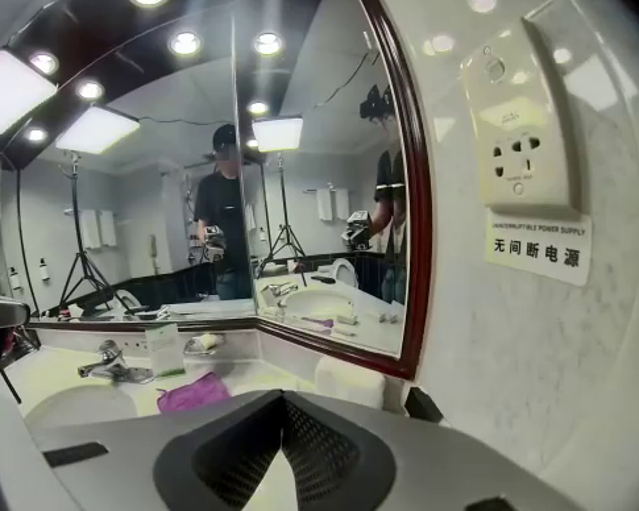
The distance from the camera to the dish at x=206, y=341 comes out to 424 mm.
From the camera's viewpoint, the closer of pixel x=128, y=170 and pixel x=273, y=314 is pixel x=273, y=314.
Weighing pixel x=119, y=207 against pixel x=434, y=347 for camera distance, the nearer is pixel x=434, y=347.
